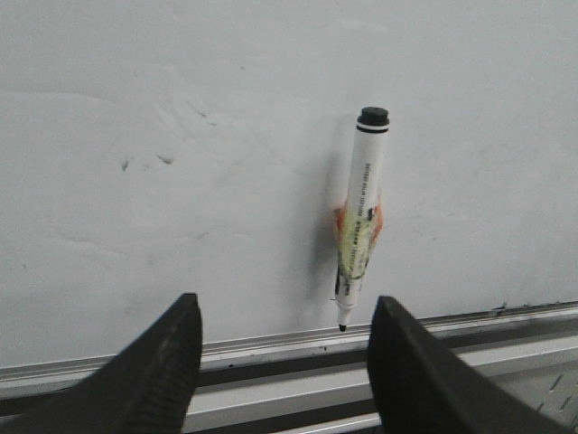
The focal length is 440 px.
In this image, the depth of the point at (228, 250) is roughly 24.2 centimetres.
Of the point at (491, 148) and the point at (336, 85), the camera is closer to the point at (336, 85).
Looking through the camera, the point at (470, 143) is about 25.8 centimetres away.
